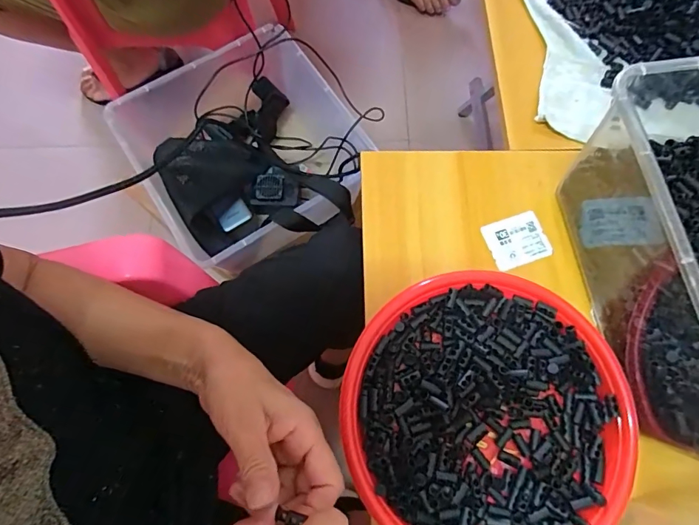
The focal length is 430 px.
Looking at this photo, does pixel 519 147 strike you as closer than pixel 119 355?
No

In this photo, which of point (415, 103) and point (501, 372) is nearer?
point (501, 372)

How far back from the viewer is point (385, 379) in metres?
0.370

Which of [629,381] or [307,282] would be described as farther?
[307,282]

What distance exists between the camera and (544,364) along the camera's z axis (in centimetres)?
37.1

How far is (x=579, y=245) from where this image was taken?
1.392ft

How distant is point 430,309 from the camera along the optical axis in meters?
0.393

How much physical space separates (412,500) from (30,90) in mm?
1183

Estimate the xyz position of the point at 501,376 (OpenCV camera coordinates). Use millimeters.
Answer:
(130, 98, 366)

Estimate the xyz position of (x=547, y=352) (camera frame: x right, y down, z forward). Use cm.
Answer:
(17.6, 8.0, 37.8)

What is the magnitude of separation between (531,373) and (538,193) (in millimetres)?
189

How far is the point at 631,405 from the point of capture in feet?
1.168

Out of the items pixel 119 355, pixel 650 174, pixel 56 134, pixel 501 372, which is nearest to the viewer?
pixel 650 174

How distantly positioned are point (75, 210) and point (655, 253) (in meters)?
0.828

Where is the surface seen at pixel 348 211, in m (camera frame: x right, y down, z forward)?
(-0.002, -0.072, 0.608)

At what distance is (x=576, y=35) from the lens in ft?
1.615

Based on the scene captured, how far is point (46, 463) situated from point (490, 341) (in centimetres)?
33.8

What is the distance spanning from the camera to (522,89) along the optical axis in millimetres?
479

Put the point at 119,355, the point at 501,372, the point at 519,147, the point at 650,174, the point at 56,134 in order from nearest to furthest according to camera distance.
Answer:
the point at 650,174
the point at 119,355
the point at 501,372
the point at 519,147
the point at 56,134

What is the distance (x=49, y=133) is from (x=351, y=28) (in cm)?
83.9

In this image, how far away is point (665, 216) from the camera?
0.282 metres

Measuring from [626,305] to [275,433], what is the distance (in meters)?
0.301

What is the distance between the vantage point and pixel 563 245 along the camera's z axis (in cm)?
43.2
